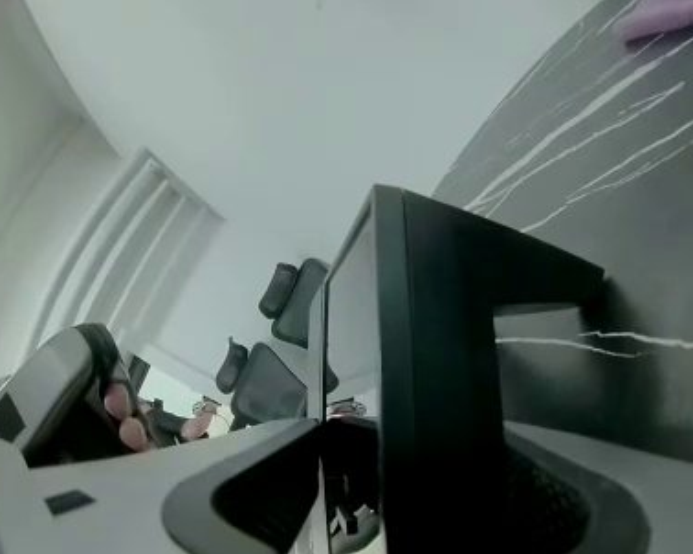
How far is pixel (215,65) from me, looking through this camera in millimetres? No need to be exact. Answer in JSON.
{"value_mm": 623}

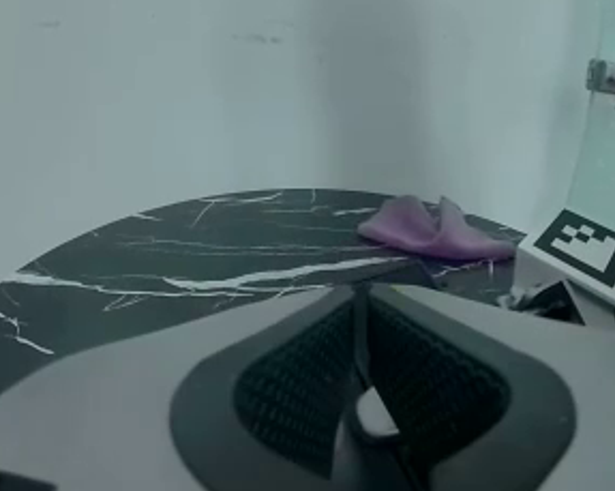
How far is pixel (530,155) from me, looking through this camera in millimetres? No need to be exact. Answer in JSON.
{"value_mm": 721}

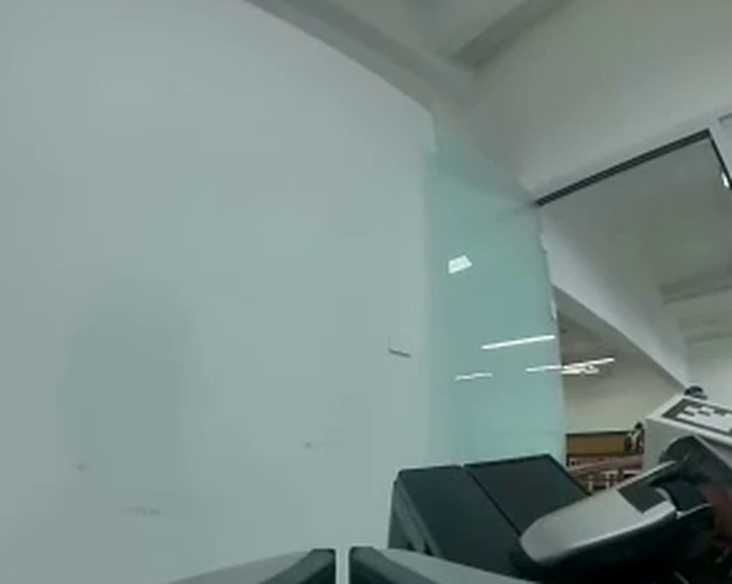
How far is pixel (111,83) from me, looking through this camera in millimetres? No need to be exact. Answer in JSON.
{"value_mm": 777}

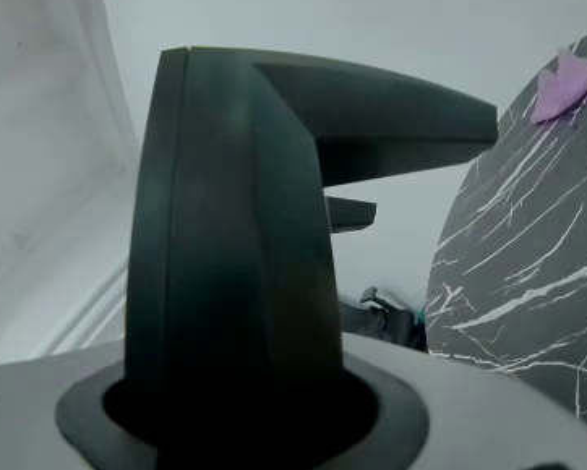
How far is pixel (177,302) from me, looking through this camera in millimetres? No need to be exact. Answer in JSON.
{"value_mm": 58}

